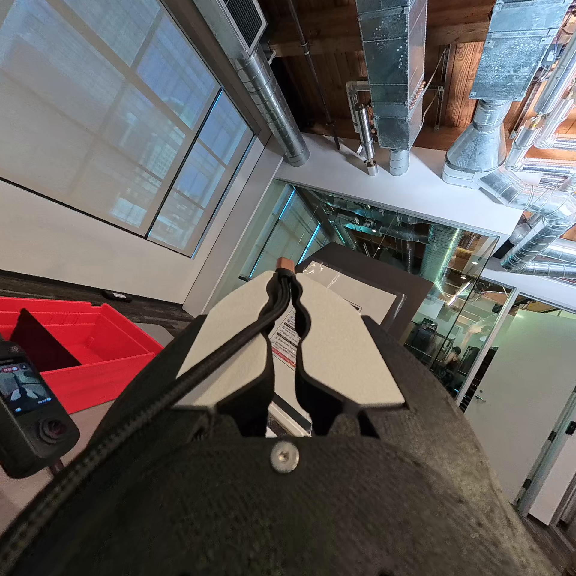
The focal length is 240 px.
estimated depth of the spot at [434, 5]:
1.7 m
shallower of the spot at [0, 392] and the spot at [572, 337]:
the spot at [0, 392]
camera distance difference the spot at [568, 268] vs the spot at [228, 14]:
0.8 m
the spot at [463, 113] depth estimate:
2.5 m
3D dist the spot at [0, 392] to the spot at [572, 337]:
4.8 m
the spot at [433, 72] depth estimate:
2.2 m
